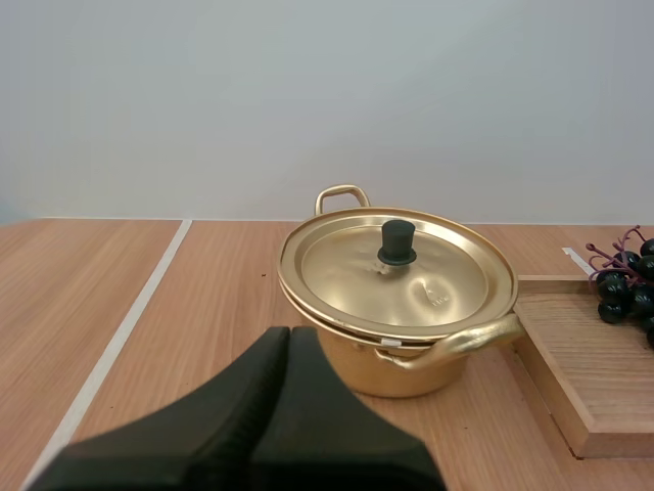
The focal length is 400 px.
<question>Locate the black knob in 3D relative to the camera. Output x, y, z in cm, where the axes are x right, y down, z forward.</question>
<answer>(4.4, -0.2, 27.3)</answer>
